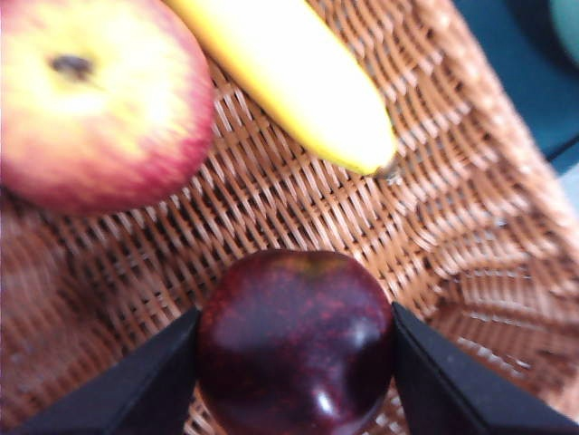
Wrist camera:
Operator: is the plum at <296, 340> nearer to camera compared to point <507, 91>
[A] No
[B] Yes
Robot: B
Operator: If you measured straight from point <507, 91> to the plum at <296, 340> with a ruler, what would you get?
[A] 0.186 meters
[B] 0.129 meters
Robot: A
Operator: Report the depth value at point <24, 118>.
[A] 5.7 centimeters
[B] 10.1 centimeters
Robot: B
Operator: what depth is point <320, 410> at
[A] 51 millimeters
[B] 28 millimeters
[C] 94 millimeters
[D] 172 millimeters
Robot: C
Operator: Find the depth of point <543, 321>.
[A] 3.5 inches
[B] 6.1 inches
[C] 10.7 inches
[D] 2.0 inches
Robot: B
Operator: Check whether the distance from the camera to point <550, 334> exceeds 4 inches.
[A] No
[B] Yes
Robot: B
